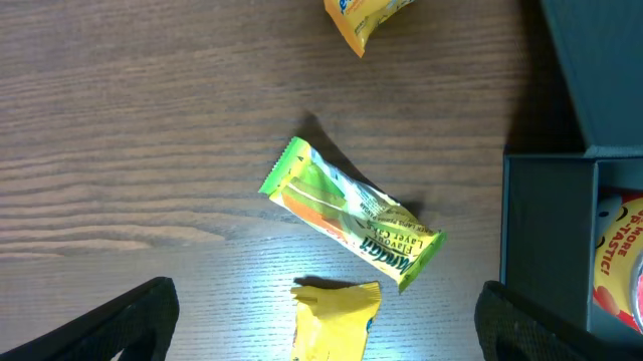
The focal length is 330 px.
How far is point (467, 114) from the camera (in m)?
0.226
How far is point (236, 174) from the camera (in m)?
0.241
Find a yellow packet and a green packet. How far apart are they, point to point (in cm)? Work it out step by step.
Yellow packet: pixel (336, 311), depth ≈ 22.3 cm
Green packet: pixel (345, 209), depth ≈ 21.7 cm
Offset in the image plane ≈ 7.1 cm
Depth offset = 22.3 - 21.7 = 0.6 cm
Straight-line distance = √(offset in the image plane² + depth offset²) = √(7.1² + 0.6²) = 7.1 cm
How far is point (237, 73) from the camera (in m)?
0.234
